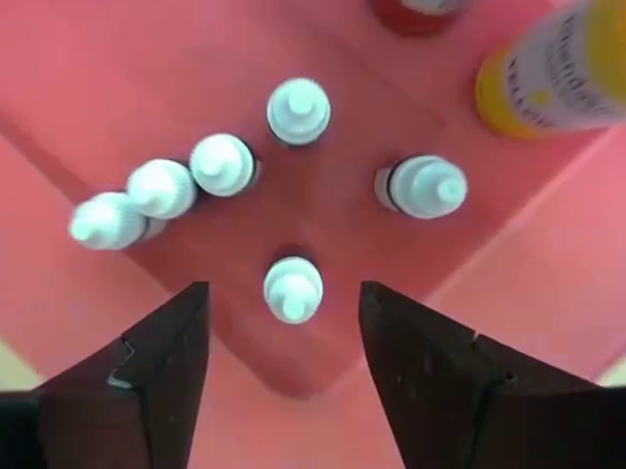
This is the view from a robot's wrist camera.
Exercise: find the lateral displacement from the fingertips to the yellow-capped bottle seen at (582, 77).
=> 6.2 cm to the right.
Left or right of the gripper: the orange-red bottle seen at (416, 24)?
=> Right.
State the lateral offset of the small bottle seen at (419, 186) with respect to the gripper tips.
=> 3.3 cm to the right.
How far up or down in the gripper frame must the TCP shift to be aligned with the small bottle seen at (419, 186)?
=> 2.8 cm up.
